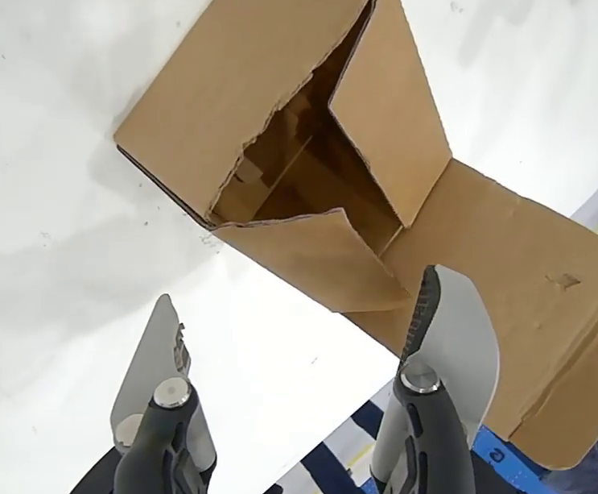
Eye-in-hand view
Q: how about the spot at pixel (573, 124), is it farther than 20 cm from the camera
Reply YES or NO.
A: YES
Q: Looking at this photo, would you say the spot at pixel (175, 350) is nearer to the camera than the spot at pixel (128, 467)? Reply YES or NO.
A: NO
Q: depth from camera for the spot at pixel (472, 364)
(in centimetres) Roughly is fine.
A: 9
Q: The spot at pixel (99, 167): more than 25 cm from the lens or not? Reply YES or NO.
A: NO
